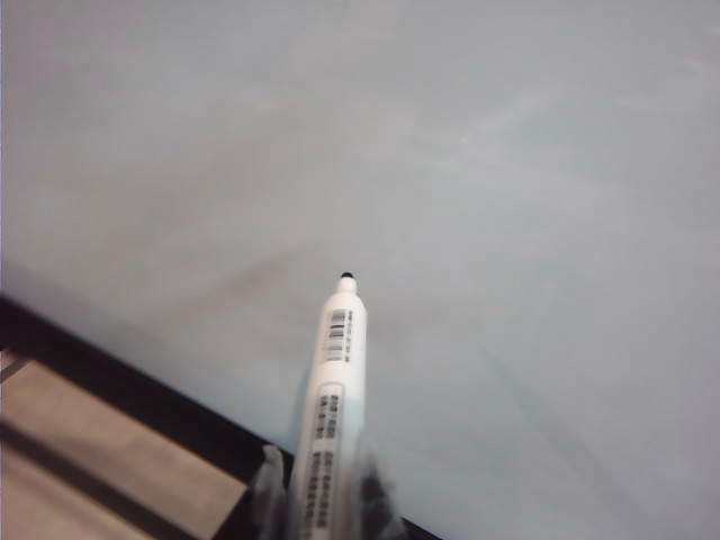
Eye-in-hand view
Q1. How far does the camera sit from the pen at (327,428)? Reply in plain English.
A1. The pen at (327,428) sits 11.3 cm from the camera.

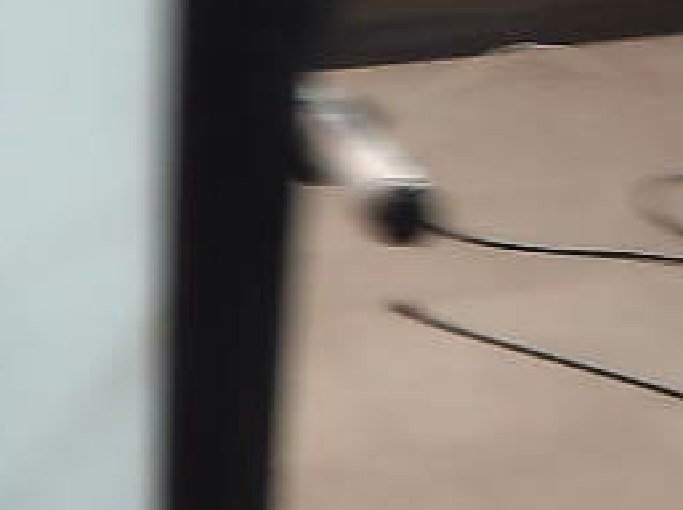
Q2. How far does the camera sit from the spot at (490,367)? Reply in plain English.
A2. The spot at (490,367) sits 169.2 cm from the camera.

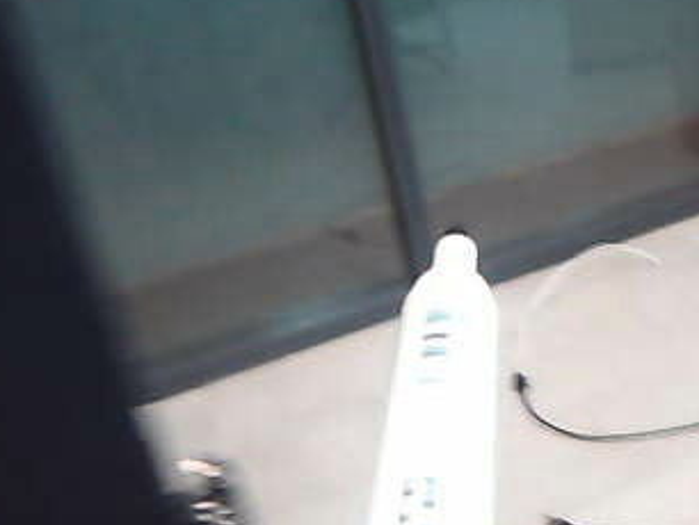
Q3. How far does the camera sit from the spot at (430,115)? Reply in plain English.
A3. The spot at (430,115) sits 236.5 cm from the camera.

